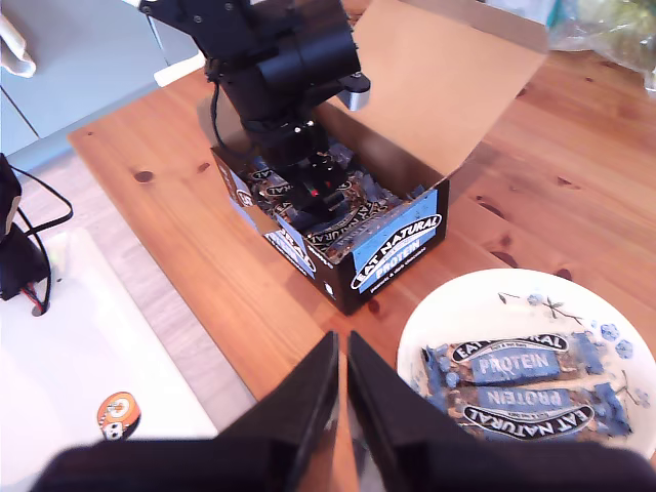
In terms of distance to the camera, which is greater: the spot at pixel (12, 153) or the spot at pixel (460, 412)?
spot at pixel (12, 153)
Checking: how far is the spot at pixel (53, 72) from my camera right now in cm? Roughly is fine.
172
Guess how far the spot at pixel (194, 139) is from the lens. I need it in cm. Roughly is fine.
69
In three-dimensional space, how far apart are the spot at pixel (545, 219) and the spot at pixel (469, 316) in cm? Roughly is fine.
16
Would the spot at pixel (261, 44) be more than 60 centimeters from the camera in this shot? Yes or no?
no
